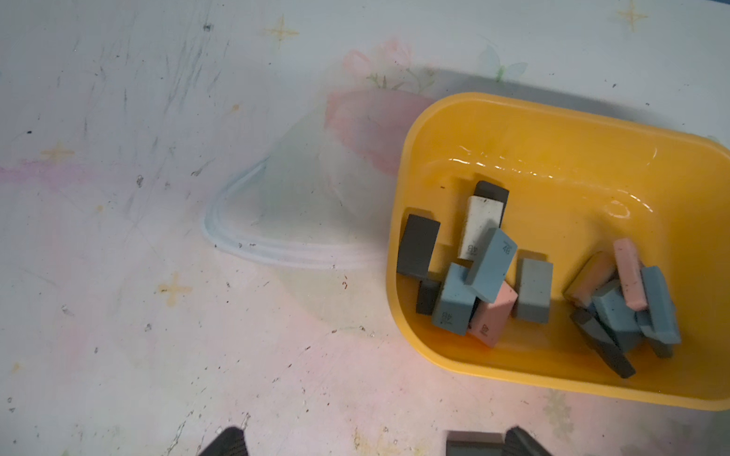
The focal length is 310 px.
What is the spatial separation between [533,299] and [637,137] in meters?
0.125

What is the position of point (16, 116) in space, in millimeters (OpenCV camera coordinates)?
(-266, -80, 258)

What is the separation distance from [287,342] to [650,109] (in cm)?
36.9

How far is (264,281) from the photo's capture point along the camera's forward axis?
0.240 meters

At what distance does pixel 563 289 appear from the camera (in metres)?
0.243

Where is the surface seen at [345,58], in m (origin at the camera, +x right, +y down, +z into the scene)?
(-0.016, -0.135, 0.278)

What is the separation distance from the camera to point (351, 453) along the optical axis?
21.8 centimetres

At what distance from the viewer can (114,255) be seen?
240mm

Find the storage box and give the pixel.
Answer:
[569, 115]

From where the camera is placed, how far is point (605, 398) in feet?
0.758

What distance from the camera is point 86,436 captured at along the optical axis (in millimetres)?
216

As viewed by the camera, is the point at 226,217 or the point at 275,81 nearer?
the point at 226,217

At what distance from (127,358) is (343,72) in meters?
0.262

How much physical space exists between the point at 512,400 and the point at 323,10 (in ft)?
1.113

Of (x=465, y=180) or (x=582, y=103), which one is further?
(x=582, y=103)

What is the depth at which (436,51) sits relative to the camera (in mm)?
283

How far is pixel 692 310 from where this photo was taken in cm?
22.3
